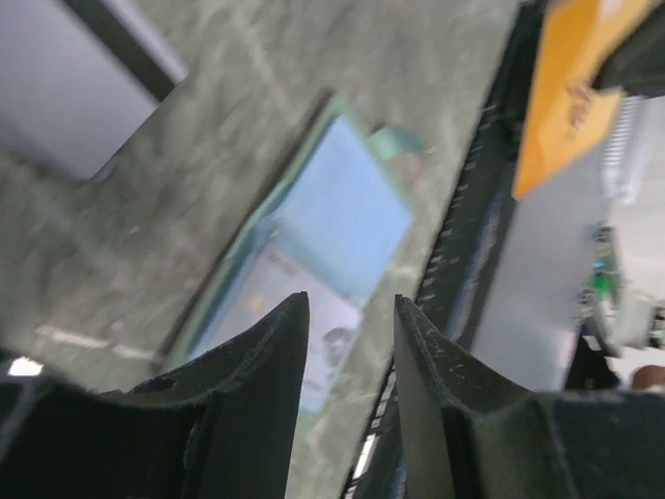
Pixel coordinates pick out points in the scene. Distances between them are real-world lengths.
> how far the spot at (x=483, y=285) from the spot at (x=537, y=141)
280 millimetres.
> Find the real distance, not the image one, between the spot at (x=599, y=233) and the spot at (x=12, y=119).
846 millimetres.
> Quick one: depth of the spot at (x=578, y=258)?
680 millimetres.
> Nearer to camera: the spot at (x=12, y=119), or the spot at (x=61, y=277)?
The spot at (x=12, y=119).
